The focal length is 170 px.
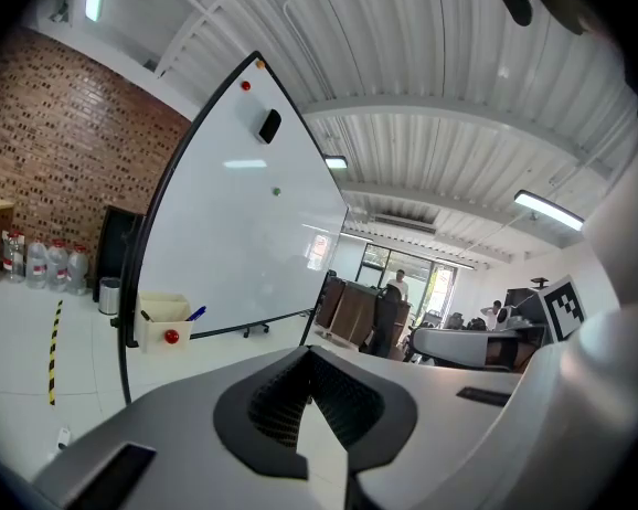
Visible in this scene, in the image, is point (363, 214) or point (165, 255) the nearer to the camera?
point (165, 255)

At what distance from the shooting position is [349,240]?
5.026 metres

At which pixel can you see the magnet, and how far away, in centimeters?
[276, 191], 60.0 centimeters

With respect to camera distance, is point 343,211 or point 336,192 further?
point 343,211

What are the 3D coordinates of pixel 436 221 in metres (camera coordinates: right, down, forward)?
(2.646, -0.770, 3.316)

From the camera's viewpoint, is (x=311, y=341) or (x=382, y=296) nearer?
(x=382, y=296)

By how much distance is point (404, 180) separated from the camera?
251.5 cm

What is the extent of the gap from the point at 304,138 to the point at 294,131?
0.238 feet

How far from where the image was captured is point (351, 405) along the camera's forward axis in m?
0.060

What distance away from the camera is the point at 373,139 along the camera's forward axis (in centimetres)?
192.7

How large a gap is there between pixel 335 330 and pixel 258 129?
9.099 ft

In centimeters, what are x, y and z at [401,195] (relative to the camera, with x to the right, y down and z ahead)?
(145.6, -105.0, 272.4)

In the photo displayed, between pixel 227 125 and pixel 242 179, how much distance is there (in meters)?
0.161

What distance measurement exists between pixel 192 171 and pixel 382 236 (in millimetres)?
4945

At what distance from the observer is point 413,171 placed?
2230 millimetres

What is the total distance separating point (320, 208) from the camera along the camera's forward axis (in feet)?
3.128

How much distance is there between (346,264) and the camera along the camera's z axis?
503.2 centimetres

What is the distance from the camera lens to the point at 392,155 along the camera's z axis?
2.074 metres
